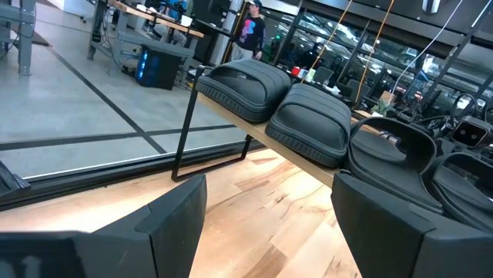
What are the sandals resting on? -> The dark sandals are on a wooden shelf with a black metal frame.
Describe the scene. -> Dark slide sandals are lined up on a tilted-looking wooden rack above a light wood surface, with two dark gripper fingers in the foreground. Behind them is a large workshop-like room with a grey floor marked by dark lines, work tables and a person standing in the background.
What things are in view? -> Dark slide sandals, a low wooden shelf with a black metal frame, a wooden tabletop, dark gripper fingers, a person and workshop equipment are in view.
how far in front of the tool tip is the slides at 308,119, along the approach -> 0.165 m
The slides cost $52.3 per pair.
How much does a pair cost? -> $52.3
